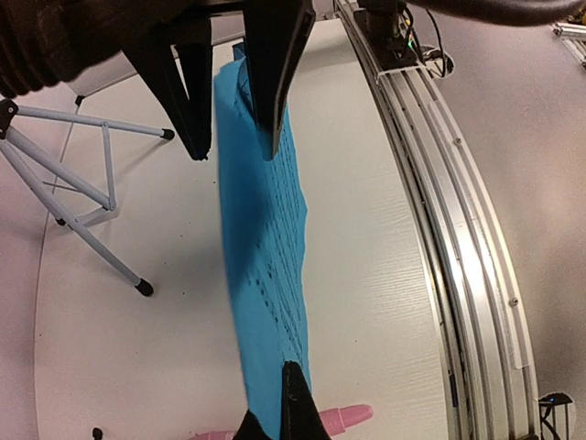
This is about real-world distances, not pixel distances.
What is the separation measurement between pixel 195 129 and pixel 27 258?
625 mm

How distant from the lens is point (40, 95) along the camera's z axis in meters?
0.581

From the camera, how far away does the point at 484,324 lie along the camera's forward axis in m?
0.312

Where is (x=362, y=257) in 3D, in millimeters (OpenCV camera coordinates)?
(100, 55, 392)

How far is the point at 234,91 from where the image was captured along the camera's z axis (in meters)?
0.119

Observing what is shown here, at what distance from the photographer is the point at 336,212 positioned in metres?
0.423

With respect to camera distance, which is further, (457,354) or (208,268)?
(208,268)

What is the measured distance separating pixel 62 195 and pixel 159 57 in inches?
24.97

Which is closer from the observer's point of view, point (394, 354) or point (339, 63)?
point (394, 354)

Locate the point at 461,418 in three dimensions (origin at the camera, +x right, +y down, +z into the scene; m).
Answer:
(0.216, 0.249, 0.283)

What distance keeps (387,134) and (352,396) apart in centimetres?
37.7

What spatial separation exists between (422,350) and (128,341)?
41.6cm

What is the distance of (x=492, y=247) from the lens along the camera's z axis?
0.343m

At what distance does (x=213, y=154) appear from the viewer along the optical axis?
1.662 ft

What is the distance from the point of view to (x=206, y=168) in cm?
50.0

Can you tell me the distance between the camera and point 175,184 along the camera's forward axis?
1.645 ft

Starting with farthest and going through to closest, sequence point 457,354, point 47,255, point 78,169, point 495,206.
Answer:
point 78,169 > point 47,255 > point 495,206 > point 457,354

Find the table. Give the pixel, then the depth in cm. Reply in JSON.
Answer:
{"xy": [366, 275], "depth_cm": 38.1}
